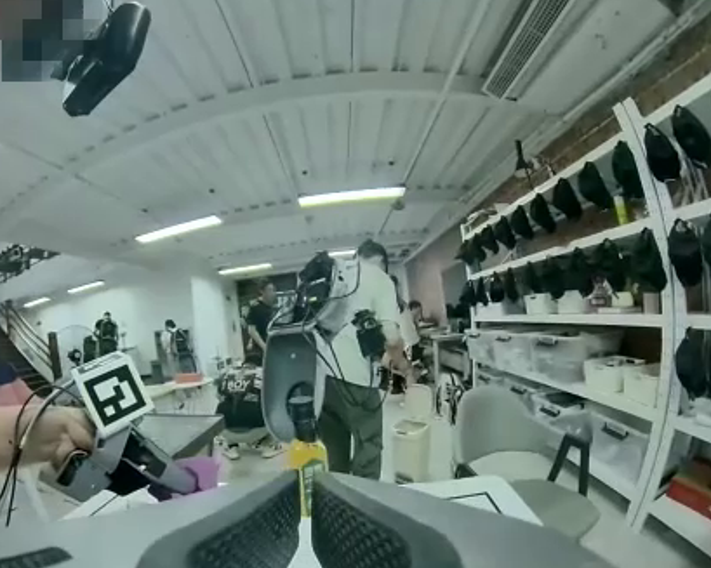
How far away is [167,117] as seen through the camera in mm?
1691

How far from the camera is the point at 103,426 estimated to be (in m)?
0.155

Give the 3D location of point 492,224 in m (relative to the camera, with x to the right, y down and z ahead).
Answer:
(1.218, -0.552, 2.298)

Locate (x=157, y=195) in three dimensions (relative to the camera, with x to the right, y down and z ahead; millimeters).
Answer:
(-2391, -1240, 2724)

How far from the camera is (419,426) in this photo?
1.490 meters

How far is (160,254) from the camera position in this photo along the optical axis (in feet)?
12.558

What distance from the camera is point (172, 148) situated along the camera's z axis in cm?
211.4

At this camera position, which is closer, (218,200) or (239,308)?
(218,200)

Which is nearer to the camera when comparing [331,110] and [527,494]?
[527,494]

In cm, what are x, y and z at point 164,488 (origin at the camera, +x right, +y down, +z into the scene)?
(-21.7, 23.0, 18.9)

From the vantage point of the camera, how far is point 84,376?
16.3 centimetres

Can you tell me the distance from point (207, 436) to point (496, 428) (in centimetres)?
124.4

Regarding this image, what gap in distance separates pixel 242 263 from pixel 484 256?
395.1 centimetres

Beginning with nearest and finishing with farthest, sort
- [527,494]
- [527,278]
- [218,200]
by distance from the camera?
[527,494]
[527,278]
[218,200]

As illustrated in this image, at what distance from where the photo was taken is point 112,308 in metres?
3.571

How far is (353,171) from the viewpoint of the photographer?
3340 mm

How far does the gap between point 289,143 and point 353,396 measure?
2559 mm

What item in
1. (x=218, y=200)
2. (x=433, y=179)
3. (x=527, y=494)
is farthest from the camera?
(x=433, y=179)

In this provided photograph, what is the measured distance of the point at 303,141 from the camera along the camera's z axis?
259.8 centimetres

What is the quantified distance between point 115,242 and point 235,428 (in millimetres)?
4015

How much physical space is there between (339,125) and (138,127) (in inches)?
70.83

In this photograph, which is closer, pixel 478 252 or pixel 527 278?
pixel 527 278

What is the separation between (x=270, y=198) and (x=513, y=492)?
3.974 metres
